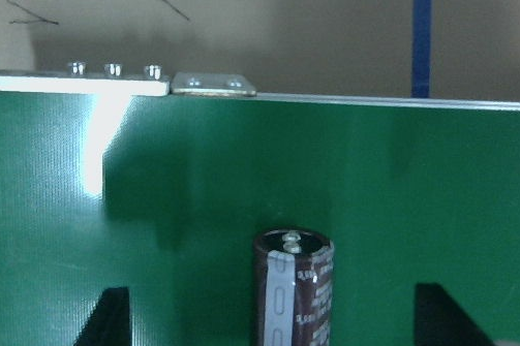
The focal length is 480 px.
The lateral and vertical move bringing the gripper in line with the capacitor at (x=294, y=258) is 1.0 centimetres to the right and 1.0 centimetres up.
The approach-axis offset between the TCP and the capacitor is 0.9 centimetres.
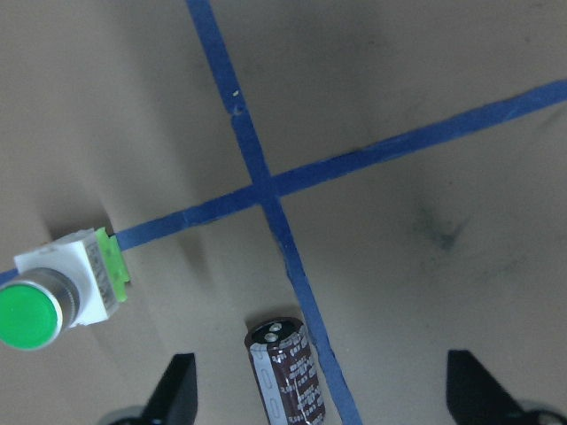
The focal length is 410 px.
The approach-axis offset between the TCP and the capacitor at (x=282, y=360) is 2.6 centimetres.
